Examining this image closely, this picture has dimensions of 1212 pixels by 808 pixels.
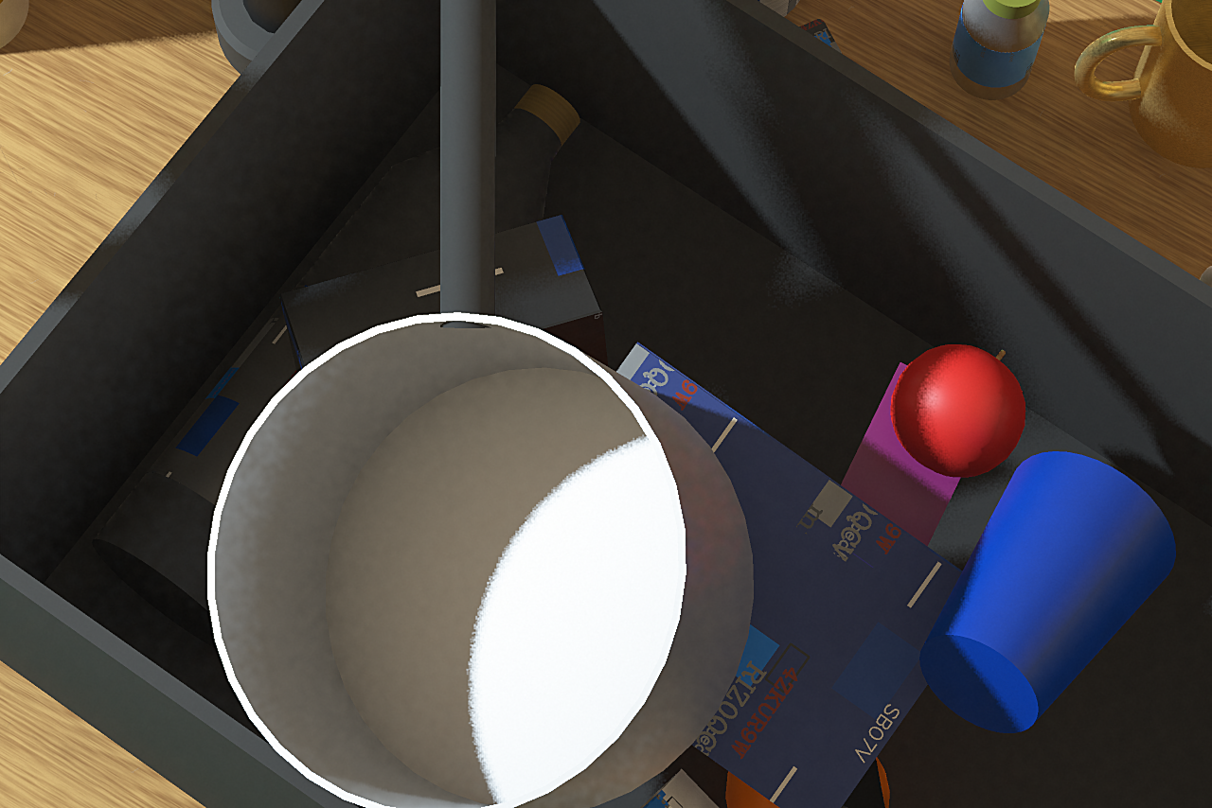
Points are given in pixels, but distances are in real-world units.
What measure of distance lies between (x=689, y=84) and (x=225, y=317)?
0.25 metres

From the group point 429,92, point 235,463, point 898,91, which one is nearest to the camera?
point 235,463

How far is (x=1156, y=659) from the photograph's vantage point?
1.56 meters

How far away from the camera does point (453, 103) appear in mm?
1285

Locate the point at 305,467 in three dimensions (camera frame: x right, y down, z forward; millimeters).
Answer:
(-126, 27, 1363)

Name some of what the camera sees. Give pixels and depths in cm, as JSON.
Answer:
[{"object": "cup", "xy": [1045, 588], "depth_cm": 132.3}, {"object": "pot", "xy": [476, 541], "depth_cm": 139.2}]

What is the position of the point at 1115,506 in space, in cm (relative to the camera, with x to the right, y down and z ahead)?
(21.1, 4.3, 134.6)

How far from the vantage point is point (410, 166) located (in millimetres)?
1553

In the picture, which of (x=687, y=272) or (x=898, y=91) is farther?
(x=687, y=272)

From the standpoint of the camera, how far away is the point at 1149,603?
5.140 feet

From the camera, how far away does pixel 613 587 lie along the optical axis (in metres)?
1.37

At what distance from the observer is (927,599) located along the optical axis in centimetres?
139.0

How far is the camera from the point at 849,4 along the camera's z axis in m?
1.68

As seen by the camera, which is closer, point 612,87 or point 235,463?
point 235,463

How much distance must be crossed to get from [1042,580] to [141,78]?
0.58 m

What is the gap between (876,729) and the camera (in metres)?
1.39

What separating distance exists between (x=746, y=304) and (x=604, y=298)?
7.1 centimetres

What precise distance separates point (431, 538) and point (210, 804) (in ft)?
0.66
